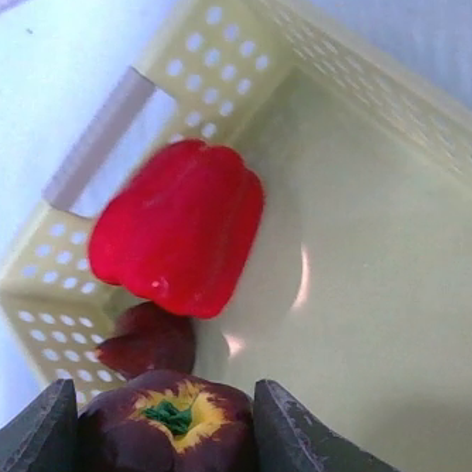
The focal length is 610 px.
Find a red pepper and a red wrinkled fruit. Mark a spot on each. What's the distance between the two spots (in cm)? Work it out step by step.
Red pepper: at (180, 221), depth ≈ 29.0 cm
Red wrinkled fruit: at (150, 344), depth ≈ 31.2 cm
Gap in the image plane ≈ 6.1 cm
Depth gap = 31.2 - 29.0 = 2.2 cm
Total distance = √(gap in the image plane² + depth gap²) = √(6.1² + 2.2²) = 6.5 cm
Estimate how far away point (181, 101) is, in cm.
30.9
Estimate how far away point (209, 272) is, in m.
0.299
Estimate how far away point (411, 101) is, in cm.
22.3
